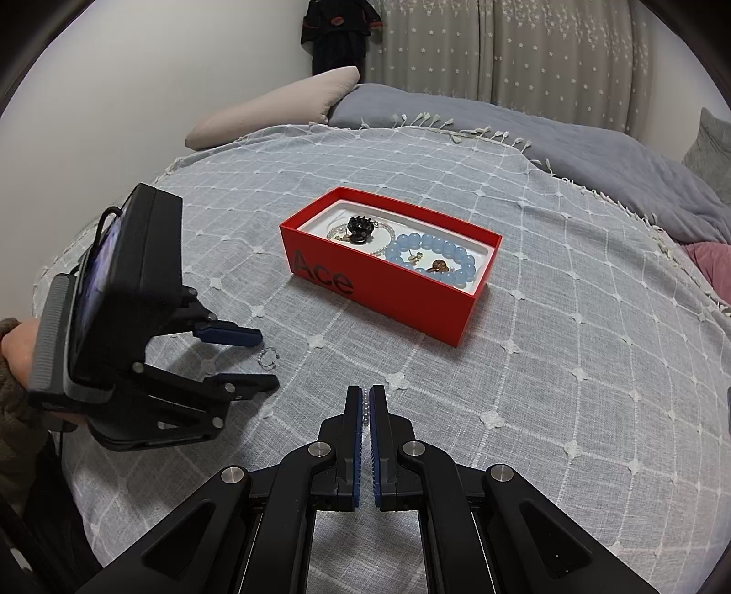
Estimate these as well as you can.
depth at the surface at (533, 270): 275 mm.
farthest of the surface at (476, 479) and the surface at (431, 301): The surface at (431, 301).
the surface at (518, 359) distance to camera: 204 mm.
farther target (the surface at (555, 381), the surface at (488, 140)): The surface at (488, 140).
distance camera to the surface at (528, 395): 183 mm.
